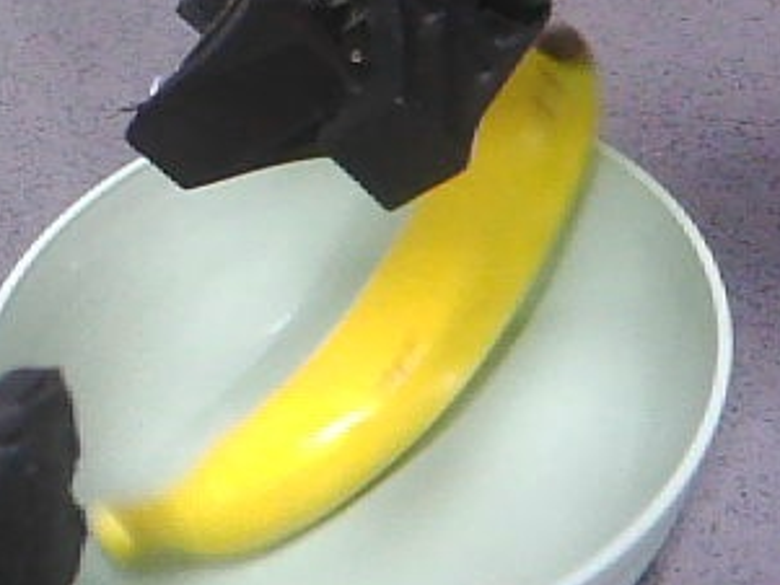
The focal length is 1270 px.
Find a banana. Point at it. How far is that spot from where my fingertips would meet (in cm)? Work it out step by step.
Where the fingertips would meet: pixel (471, 510), depth ≈ 11.6 cm
Banana: pixel (454, 278), depth ≈ 36.5 cm
Ahead = object depth - fingertip depth = 36.5 - 11.6 = 24.9 cm
Right of the fingertips ≈ -0.6 cm
Down from the fingertips ≈ 0.4 cm
Total distance = sqrt(ahead^2 + right^2 + down^2) = sqrt(24.9^2 + (-0.6)^2 + 0.4^2) = 24.9 cm
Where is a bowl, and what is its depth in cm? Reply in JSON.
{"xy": [454, 581], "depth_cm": 36.3}
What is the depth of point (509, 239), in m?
0.369
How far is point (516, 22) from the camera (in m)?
0.278
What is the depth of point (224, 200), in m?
0.410
